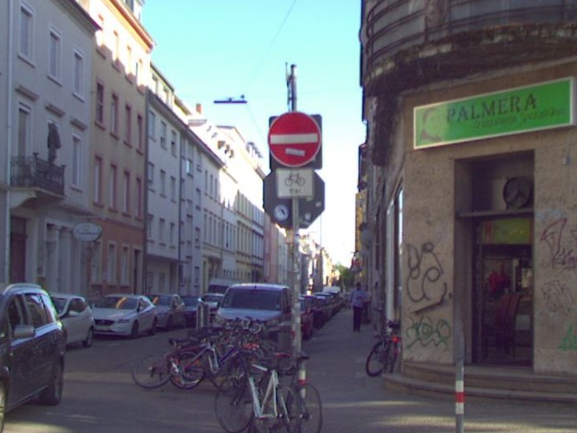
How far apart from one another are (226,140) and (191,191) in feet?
78.6

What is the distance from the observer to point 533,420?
997 cm

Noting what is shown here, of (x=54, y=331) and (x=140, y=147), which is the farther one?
(x=140, y=147)

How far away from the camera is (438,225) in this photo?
40.9ft

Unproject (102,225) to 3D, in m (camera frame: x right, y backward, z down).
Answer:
(-7.16, -32.56, 0.35)

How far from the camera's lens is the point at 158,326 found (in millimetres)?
30982

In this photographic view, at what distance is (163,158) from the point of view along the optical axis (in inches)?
1884

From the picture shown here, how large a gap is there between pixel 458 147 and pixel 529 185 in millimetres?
1097

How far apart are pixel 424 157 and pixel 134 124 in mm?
30720

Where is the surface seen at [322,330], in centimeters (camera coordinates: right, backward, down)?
(155, -3889, 509)

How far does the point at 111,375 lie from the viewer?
16401 mm

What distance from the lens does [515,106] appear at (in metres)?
11.5

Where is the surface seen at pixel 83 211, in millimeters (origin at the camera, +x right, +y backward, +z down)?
(-7979, -32751, -150)

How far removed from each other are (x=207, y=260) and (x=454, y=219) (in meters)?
50.5

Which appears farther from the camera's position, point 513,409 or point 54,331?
point 54,331

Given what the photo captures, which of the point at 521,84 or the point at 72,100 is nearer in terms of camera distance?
the point at 521,84

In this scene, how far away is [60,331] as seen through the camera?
11390 mm

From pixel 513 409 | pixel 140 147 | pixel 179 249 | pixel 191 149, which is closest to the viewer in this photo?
pixel 513 409

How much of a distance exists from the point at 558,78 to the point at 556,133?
2.42ft

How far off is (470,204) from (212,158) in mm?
50055

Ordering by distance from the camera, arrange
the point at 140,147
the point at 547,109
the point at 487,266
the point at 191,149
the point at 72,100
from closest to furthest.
the point at 547,109 < the point at 487,266 < the point at 72,100 < the point at 140,147 < the point at 191,149

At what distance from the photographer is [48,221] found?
95.9 feet

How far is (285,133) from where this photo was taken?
938cm
